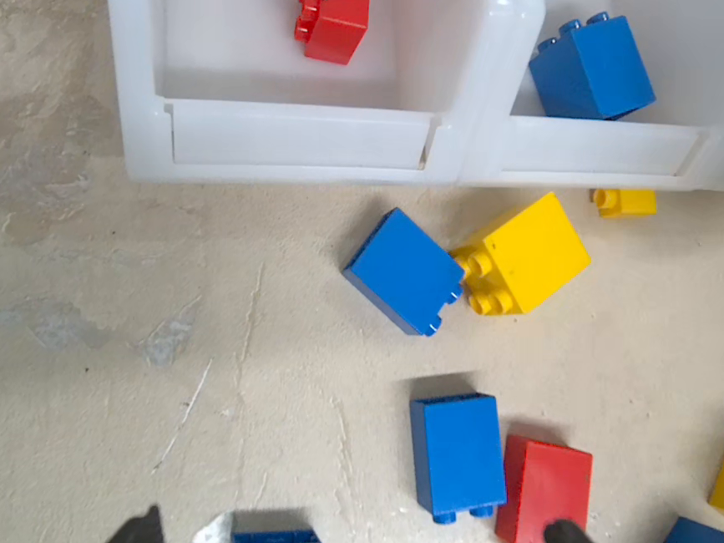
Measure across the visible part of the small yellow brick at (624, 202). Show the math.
Physical size ≈ 2.8 cm
Opposite edges: (594, 202), (655, 202)
Size in the image = 655 - 594 = 61 px
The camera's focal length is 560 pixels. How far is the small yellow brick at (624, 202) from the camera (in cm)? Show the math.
Depth = focal length × physical size / size in the image = 560 × 2.8 / 61 = 25.7 cm
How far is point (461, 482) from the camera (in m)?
0.217
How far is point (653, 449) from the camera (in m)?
0.260
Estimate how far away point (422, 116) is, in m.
0.203
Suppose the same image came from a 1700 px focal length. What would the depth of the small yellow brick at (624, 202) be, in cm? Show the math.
Depth = focal length × physical size / size in the image = 1700 × 2.8 / 61 = 78.0 cm
